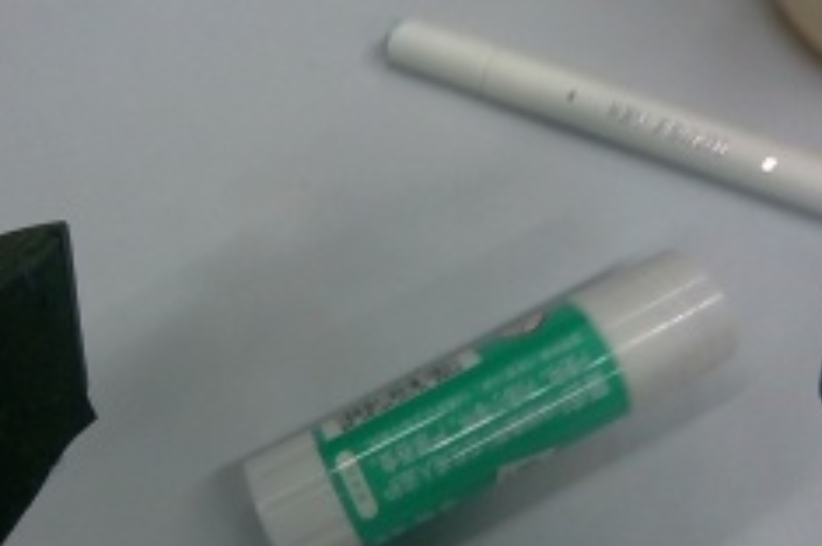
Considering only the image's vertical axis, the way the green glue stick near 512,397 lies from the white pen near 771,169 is down.
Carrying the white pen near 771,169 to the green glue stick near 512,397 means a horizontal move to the left in the frame.
